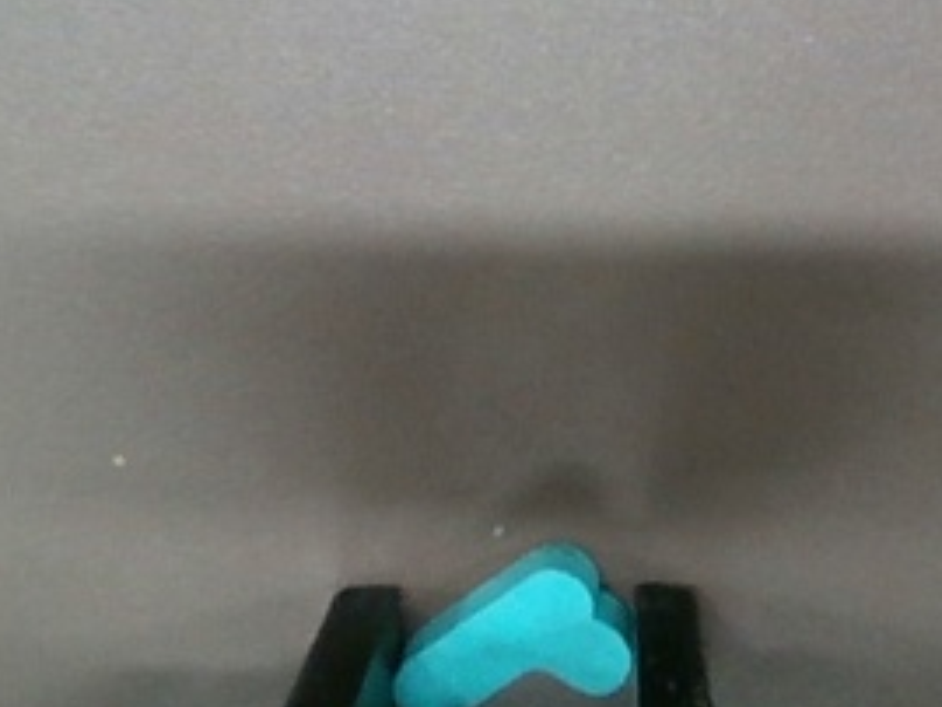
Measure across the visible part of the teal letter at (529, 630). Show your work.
True size ~ 2.5 cm
Edge pixels: (403, 656), (629, 610)
Size in the image = sqrt((629 - 403)**2 + (656 - 610)**2) = 231 px
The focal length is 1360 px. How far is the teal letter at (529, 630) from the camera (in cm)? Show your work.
Depth = focal length * true size / size in the image = 1360 * 2.5 / 231 = 14.7 cm
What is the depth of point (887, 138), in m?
0.15
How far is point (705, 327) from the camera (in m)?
0.15
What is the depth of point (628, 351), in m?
0.15
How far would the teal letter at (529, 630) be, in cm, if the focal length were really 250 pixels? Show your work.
Depth = focal length * true size / size in the image = 250 * 2.5 / 231 = 2.7 cm
